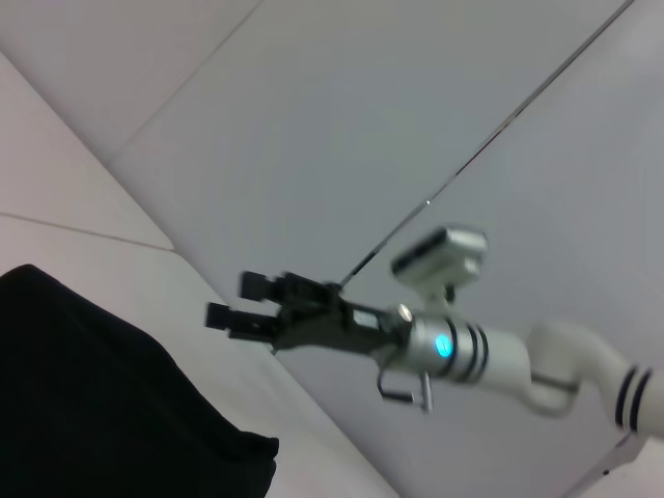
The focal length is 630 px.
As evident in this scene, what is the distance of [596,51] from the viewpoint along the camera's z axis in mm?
805

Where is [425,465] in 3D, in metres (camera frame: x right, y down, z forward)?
(0.131, 0.275, 0.825)

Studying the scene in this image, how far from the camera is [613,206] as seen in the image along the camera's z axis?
797 millimetres

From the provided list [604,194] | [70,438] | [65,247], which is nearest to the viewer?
[70,438]

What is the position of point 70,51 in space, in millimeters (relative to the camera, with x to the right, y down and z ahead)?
(-381, -304, 956)

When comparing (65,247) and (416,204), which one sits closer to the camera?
(65,247)

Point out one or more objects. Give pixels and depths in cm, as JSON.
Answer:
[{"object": "shirt", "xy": [103, 394], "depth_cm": 43.4}]

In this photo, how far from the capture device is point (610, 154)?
0.800m

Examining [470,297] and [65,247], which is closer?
[65,247]

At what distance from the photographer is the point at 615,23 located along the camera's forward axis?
799mm

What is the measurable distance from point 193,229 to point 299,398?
29.0 cm

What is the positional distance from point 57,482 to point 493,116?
679 millimetres

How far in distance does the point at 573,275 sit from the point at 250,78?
0.511 meters

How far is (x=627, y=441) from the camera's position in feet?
2.535

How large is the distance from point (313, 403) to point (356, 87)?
0.431 m

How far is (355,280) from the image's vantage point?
33.73 inches

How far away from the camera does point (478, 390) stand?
81.7 cm

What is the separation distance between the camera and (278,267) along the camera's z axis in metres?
0.878
